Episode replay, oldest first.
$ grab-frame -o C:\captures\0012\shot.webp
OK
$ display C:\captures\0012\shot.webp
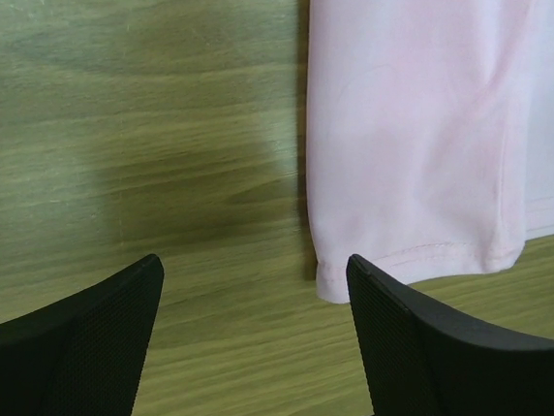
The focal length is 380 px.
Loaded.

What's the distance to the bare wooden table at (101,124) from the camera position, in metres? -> 0.143 m or so.
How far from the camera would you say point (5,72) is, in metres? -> I'd estimate 0.128 m.
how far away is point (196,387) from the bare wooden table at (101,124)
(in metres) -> Close to 0.150 m.
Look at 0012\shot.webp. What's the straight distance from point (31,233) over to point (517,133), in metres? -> That's roughly 0.226 m.
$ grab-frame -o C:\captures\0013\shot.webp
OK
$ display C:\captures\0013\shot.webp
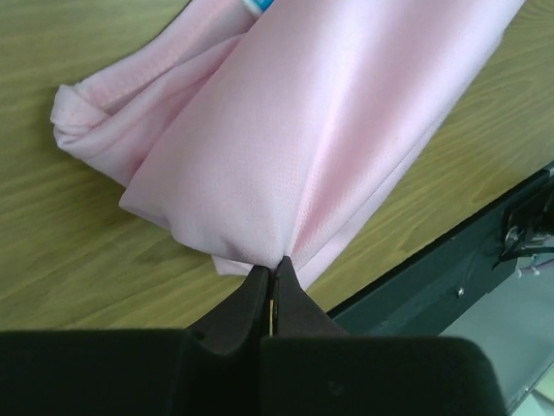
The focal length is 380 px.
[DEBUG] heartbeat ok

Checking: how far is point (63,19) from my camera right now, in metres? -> I'd say 0.141 m.
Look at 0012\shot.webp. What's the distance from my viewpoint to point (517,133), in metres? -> Depth: 0.187 m.
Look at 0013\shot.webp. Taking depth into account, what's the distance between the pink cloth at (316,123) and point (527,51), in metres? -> Somewhere around 0.305 m.
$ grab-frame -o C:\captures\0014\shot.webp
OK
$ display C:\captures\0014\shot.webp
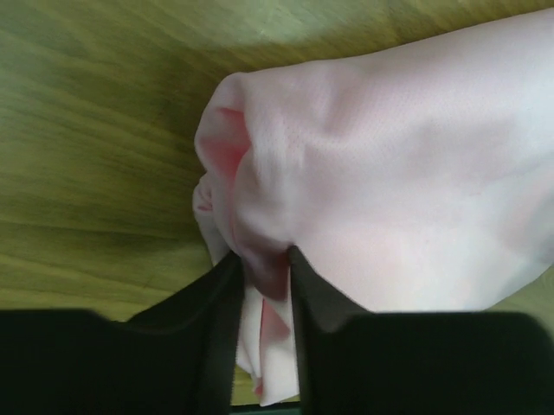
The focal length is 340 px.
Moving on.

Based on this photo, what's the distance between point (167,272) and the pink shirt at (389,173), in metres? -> My estimate is 0.105 m.
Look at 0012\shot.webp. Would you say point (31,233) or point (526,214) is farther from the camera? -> Point (526,214) is the more distant one.
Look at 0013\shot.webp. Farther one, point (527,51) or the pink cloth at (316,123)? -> point (527,51)
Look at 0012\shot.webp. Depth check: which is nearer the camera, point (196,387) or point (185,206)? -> Point (185,206) is nearer the lens.
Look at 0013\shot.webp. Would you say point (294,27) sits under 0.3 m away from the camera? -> Yep
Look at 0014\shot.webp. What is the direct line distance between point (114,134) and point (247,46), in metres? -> About 0.055 m.
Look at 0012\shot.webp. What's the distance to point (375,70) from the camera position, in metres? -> Approximately 0.155 m.
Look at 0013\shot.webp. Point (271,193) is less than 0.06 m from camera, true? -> Nope
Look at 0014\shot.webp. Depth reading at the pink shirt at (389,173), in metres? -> Around 0.116 m.
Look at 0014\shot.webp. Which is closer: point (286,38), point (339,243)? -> Going with point (286,38).
